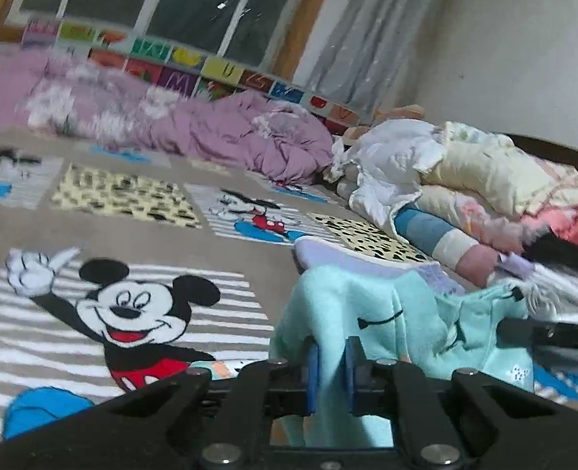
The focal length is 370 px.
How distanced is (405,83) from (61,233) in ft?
6.538

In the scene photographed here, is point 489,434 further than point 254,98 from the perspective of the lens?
No

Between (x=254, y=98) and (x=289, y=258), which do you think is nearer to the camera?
(x=289, y=258)

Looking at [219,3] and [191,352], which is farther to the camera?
[219,3]

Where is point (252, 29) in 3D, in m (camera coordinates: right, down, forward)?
(-0.194, -0.978, 1.566)

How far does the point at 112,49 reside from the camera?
4.253 feet

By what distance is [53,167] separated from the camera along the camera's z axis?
2.232ft

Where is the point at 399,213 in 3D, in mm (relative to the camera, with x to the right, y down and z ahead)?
(334, -66, 1086)

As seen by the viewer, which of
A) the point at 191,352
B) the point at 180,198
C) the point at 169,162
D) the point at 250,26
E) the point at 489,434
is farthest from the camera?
the point at 250,26

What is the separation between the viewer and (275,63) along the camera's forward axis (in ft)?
5.673

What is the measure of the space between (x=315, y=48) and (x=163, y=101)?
821 mm

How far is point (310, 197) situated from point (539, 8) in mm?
1543

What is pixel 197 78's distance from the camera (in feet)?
4.970

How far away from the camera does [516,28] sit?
1401 mm

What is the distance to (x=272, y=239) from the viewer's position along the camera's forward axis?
2.247 feet

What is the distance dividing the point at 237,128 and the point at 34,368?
52.44 inches

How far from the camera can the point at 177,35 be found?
142.2 centimetres

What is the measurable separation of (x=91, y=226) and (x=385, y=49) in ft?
5.860

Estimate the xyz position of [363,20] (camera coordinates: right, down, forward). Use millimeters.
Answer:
(350, -1108, 1648)

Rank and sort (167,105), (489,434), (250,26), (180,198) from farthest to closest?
(250,26) > (167,105) > (180,198) > (489,434)

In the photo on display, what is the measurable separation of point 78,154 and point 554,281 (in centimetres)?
109.5

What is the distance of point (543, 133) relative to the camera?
4.182ft

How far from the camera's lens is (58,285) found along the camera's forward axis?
31.9 cm
